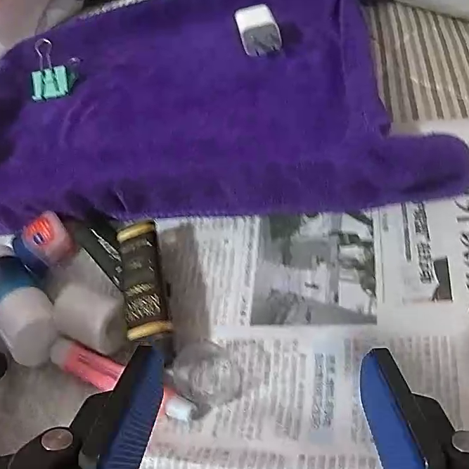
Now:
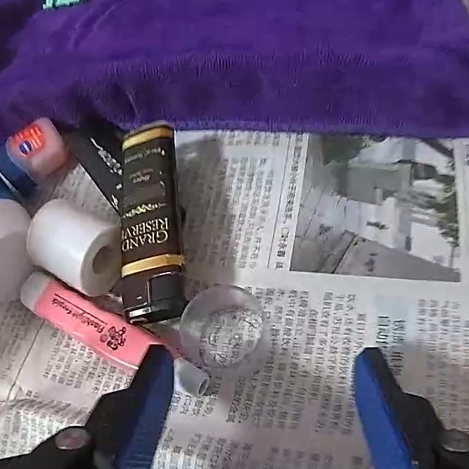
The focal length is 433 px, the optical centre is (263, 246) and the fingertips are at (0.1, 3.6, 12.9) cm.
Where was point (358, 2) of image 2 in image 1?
[301, 89]
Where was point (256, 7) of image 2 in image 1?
[217, 100]
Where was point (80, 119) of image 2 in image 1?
[80, 212]
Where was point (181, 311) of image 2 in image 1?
[173, 360]
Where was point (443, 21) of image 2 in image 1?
[363, 113]
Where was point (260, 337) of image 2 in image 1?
[231, 375]
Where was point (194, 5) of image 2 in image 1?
[165, 99]
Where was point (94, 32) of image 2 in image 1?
[81, 128]
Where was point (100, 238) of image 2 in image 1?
[109, 312]
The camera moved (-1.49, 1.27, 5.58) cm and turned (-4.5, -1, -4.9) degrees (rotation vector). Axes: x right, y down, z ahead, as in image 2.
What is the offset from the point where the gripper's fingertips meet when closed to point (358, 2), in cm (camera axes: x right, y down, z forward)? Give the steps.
In image 1: (301, 89)
Lens distortion: too large to triangulate
Depth by eye ≈ 20.6 cm
Right of the camera ≈ 5.2 cm
Down from the camera ≈ -13.4 cm
From the fingertips = (right, down, depth) - fingertips = (5.2, -13.4, 20.6) - (0.1, 3.6, 12.9) = (5.1, -17.0, 7.7) cm
Is that point where the fingertips would close? no
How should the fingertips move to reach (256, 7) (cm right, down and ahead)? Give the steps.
In image 1: (217, 100)
Lens distortion: too large to triangulate
Depth by eye ≈ 21.9 cm
Right of the camera ≈ -0.4 cm
Down from the camera ≈ -13.6 cm
From the fingertips = (right, down, depth) - fingertips = (-0.4, -13.6, 21.9) - (0.1, 3.6, 12.9) = (-0.5, -17.2, 9.0) cm
Is that point where the fingertips would close? no
